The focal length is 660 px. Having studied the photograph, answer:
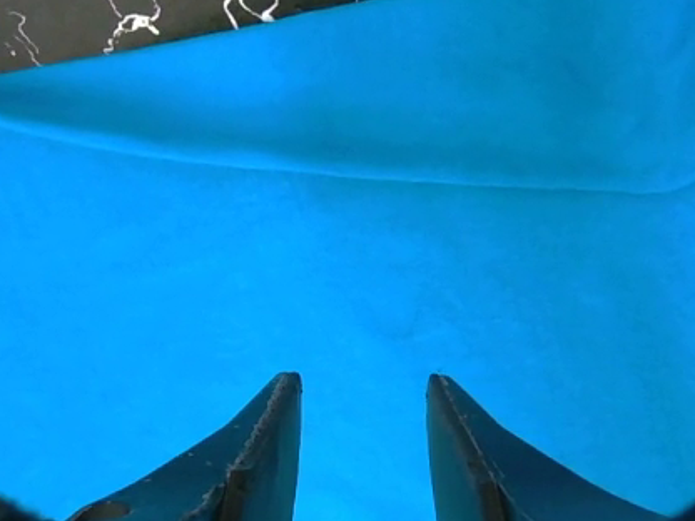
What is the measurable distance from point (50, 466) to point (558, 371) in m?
0.231

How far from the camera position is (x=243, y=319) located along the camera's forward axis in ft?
0.840

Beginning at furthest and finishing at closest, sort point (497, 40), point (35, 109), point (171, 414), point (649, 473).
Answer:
point (171, 414) → point (35, 109) → point (649, 473) → point (497, 40)

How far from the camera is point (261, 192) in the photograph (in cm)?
24.1

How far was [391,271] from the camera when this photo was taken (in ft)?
0.775

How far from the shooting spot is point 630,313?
218 mm

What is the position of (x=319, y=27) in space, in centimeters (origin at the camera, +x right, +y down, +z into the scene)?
(-0.9, -7.6, 22.0)

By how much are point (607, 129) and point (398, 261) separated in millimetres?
81

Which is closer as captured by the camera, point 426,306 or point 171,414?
point 426,306

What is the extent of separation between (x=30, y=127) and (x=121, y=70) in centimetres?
4.6

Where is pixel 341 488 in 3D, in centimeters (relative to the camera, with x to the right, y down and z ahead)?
(-0.2, 9.3, 26.2)

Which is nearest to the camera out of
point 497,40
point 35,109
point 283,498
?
point 283,498

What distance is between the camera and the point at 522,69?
20.7 centimetres

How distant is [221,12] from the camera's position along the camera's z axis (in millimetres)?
230

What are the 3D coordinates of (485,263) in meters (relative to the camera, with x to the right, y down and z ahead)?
(0.048, 0.001, 0.227)

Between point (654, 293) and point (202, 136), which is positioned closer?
point (654, 293)

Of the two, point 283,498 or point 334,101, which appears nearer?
point 283,498

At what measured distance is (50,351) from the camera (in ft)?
0.930

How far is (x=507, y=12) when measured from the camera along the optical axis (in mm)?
204

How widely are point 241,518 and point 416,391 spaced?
170mm

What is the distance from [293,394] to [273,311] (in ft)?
0.393

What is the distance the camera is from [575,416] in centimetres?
23.1

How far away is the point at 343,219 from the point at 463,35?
0.239 ft
